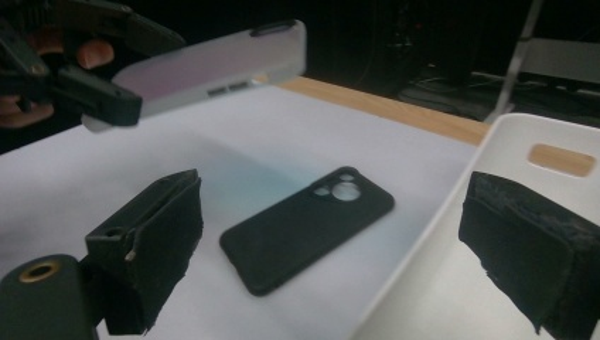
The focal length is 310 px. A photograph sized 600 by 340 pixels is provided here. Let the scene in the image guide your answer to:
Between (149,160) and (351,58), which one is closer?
(149,160)

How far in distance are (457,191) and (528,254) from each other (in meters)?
0.127

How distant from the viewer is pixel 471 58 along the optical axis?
1.503 metres

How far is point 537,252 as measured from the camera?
67mm

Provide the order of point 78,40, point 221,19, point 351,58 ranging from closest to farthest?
1. point 78,40
2. point 221,19
3. point 351,58

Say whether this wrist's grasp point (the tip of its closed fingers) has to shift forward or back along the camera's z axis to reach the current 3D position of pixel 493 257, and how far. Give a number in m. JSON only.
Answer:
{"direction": "back", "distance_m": 0.031}

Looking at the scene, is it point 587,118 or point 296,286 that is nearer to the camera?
point 296,286

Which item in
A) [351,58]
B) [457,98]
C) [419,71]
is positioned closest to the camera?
[351,58]

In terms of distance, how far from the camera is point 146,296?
0.219 feet

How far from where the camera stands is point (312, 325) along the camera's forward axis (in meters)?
0.224

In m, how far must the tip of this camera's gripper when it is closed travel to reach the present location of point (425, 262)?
0.115

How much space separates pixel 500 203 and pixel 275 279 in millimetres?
199

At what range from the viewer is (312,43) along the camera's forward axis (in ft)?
5.119

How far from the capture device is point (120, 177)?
389mm

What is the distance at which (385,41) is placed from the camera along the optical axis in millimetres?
1544

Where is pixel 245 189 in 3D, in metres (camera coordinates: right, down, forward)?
(-0.061, 0.023, 0.350)

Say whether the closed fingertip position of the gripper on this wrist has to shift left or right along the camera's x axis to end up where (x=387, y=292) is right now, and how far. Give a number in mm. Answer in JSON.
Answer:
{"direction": "right", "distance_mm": 31}

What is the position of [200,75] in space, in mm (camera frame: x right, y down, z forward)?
(-59, -55, 181)

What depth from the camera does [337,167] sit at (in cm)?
36.5

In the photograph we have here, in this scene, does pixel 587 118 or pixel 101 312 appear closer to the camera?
pixel 101 312

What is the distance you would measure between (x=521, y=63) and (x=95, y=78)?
171.2 centimetres

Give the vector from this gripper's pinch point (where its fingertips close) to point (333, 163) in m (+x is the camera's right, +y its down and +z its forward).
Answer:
(0.032, -0.013, 0.260)

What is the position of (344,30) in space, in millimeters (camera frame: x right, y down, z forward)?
(215, -660, 1460)

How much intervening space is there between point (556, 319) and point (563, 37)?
1.855 metres

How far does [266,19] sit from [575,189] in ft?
5.095

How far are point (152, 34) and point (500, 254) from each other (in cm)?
25.0

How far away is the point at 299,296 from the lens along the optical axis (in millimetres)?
242
